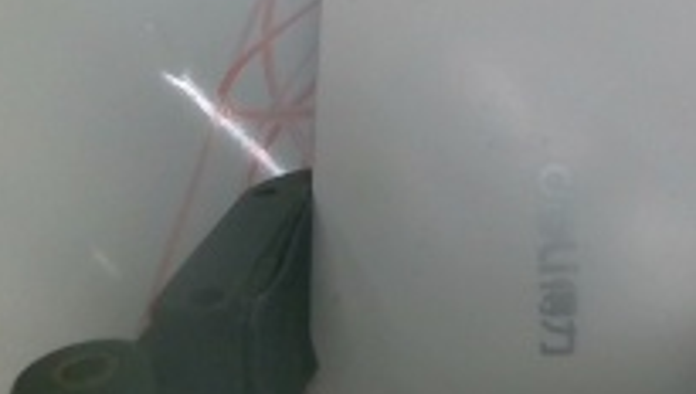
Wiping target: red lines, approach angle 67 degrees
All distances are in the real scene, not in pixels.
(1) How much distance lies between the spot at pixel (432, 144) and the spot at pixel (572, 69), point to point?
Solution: 1.9 cm
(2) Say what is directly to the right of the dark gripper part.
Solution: A large pale object with grey lettering printed on it is directly to the right of the dark gripper part.
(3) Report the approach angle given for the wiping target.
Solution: The approach angle given is 67 degrees.
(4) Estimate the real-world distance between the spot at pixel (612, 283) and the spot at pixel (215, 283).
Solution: 4.3 cm
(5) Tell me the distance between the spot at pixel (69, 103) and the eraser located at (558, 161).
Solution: 14.9 cm
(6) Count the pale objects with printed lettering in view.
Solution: There is one pale object with printed lettering.
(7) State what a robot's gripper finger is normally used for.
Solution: It is normally used for grasping and holding objects.
